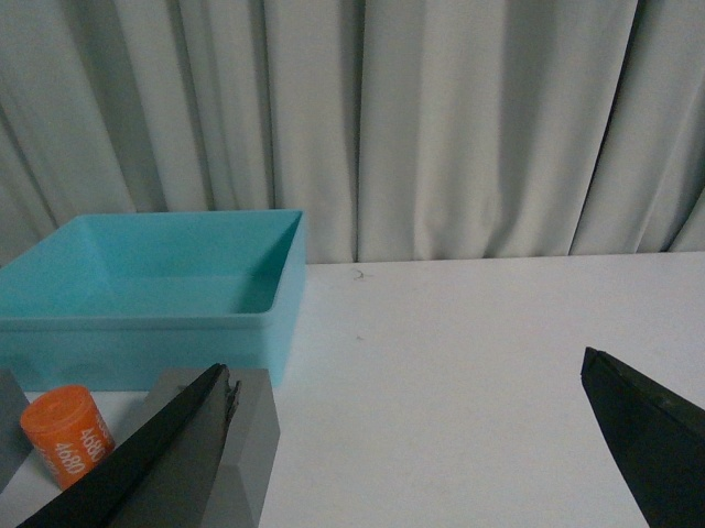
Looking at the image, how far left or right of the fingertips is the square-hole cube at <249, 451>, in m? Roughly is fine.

left 0.08 meters

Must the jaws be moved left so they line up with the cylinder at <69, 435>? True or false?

true

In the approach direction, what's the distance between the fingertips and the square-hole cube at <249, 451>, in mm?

125 millimeters

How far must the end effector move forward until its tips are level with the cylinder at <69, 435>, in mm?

140 millimeters

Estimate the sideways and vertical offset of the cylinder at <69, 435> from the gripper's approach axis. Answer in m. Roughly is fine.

left 0.22 meters, then down 0.20 meters

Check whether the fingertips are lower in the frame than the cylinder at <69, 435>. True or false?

false

